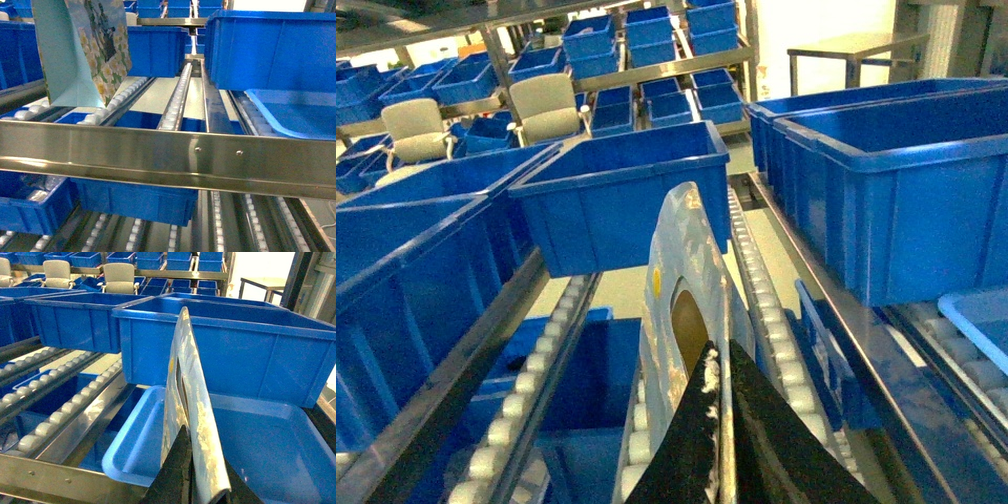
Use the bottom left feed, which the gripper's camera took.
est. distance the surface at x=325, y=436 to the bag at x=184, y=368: 40.9 centimetres
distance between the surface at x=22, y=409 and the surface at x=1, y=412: 8.9 centimetres
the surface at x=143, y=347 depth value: 42.7 centimetres
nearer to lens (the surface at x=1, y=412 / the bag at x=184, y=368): the bag at x=184, y=368
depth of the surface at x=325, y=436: 39.1 centimetres
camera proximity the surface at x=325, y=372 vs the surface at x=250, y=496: the surface at x=250, y=496
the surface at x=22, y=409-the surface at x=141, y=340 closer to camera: the surface at x=141, y=340
